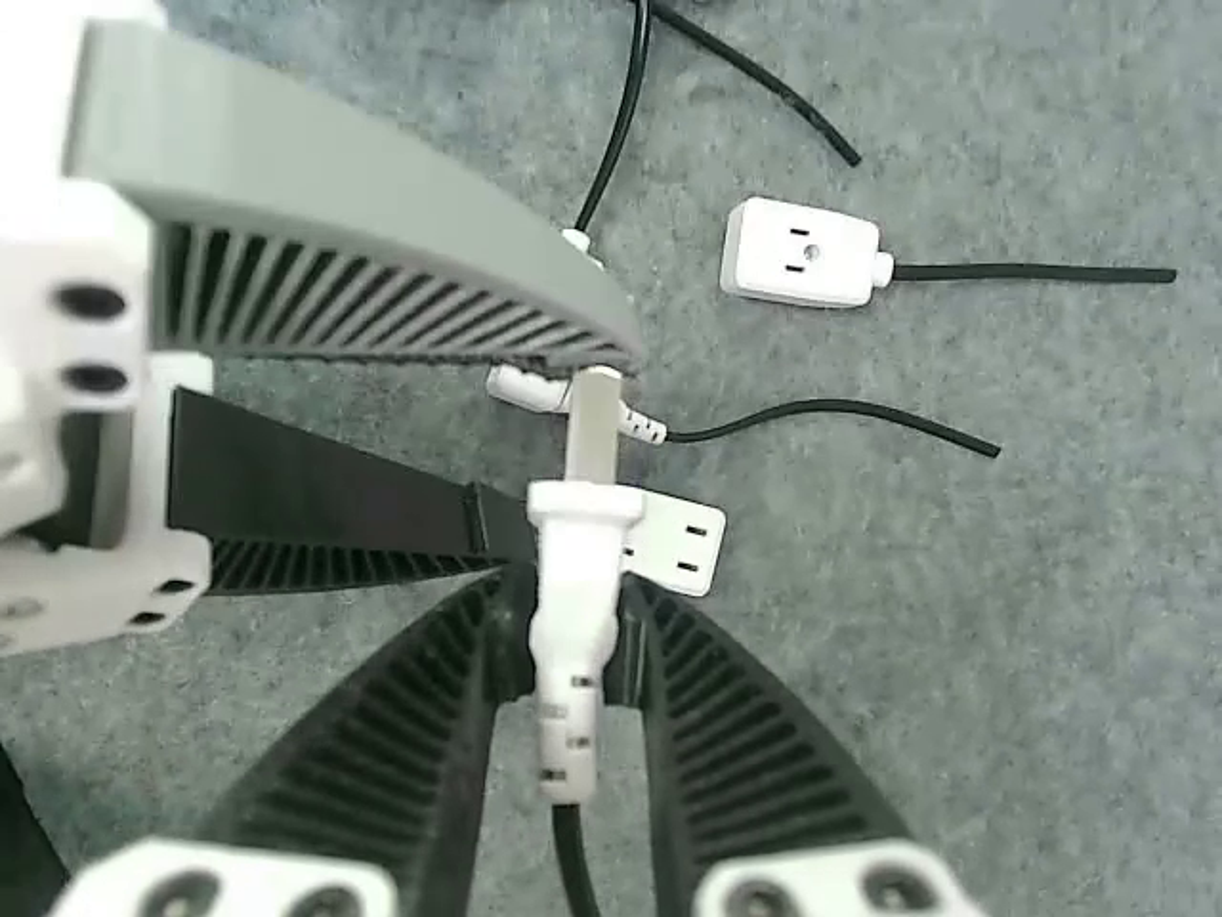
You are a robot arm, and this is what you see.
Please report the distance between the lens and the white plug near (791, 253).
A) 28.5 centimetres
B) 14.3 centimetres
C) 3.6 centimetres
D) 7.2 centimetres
A) 28.5 centimetres

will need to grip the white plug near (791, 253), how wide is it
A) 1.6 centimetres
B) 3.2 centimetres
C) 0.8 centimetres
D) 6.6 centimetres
B) 3.2 centimetres

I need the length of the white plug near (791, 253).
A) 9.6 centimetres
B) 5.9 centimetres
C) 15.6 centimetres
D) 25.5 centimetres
B) 5.9 centimetres

